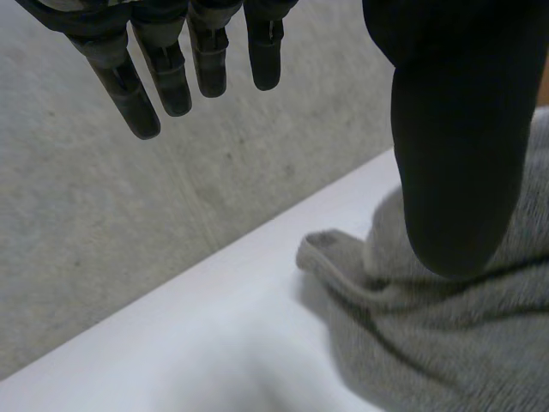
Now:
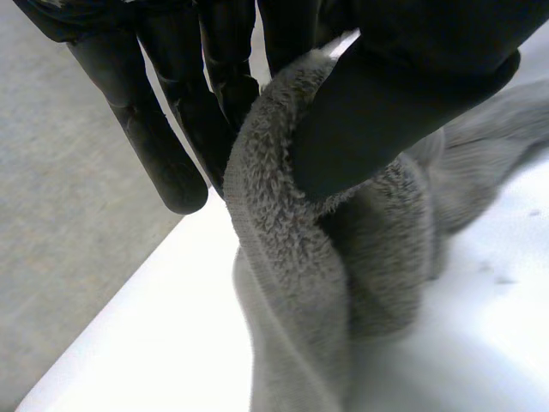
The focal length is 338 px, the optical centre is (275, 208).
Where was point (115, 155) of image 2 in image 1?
[138, 167]
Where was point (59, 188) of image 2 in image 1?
[54, 182]
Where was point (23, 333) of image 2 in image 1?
out of view
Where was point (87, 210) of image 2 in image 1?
[77, 221]
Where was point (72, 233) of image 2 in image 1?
[44, 244]
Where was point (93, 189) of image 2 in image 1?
[95, 197]
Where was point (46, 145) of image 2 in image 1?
[62, 126]
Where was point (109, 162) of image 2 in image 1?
[128, 172]
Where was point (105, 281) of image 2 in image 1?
[58, 321]
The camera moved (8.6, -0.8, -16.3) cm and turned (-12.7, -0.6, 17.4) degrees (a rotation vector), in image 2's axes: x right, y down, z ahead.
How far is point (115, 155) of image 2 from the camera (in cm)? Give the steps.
Same point in image 1: (138, 167)
Lens distortion: small
With the camera's turn undone = (138, 167) rotated by (12.7, 0.6, -17.4) degrees = (119, 134)
Disparity in y = 134 - 155 = -21 px
Pixels from centre = 134 - 208 = -74 px
Depth = (focal length × move down - pixels from centre × move ahead) / disparity = (338 × (-0.8) - (-74) × (-16.3)) / (-21) = (-270.4 - 1206.2) / (-21) = -1476.6 / (-21) = 70.3 cm
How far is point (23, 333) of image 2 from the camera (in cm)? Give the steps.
Same point in image 1: out of view, so can't triangulate
Depth by eye ≈ 64.6 cm
